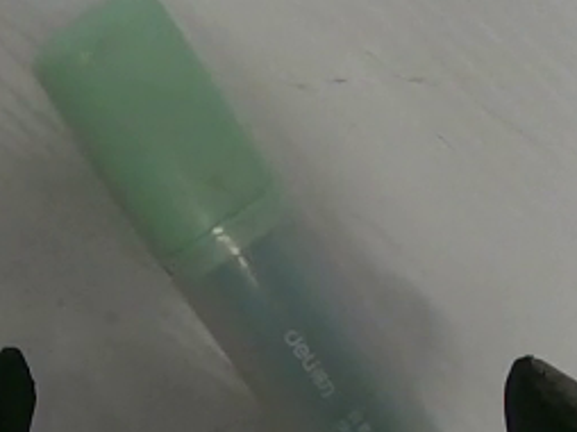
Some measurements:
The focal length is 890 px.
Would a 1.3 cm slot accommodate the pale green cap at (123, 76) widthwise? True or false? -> False.
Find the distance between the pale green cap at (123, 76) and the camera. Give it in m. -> 0.146 m.
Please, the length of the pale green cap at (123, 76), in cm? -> 4.6 cm.
